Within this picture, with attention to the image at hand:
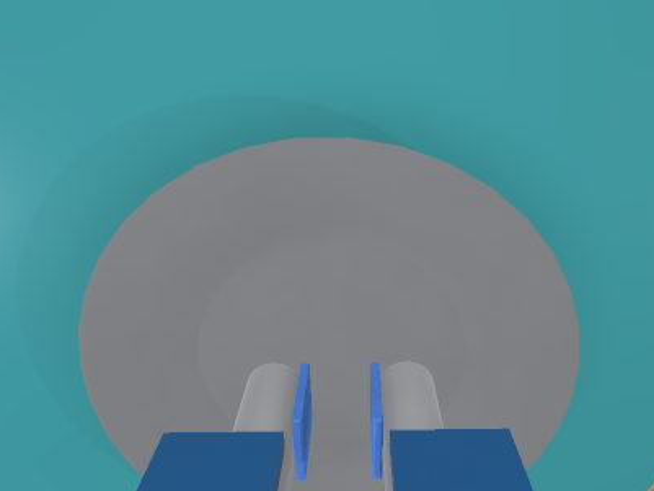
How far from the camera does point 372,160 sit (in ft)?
0.732

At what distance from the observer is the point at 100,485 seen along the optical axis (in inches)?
13.26

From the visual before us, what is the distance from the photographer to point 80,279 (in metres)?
0.277

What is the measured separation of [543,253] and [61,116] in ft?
0.737

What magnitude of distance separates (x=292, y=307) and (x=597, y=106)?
0.565ft

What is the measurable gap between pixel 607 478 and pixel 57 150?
0.360 meters

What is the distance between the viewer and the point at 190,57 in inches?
9.08

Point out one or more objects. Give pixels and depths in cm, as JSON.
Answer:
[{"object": "plate", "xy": [331, 300], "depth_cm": 27.1}]

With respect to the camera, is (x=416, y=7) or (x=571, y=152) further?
(x=571, y=152)

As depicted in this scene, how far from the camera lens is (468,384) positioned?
287mm

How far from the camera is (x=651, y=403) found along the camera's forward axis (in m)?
0.294

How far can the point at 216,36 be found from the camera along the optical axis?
0.227 metres

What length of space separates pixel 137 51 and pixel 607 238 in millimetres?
233

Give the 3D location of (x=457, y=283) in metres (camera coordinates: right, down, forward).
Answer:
(0.066, 0.019, 0.260)

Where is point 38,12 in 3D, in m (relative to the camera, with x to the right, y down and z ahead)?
(-0.118, -0.095, 0.227)

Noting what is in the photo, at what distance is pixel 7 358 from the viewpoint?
11.78 inches
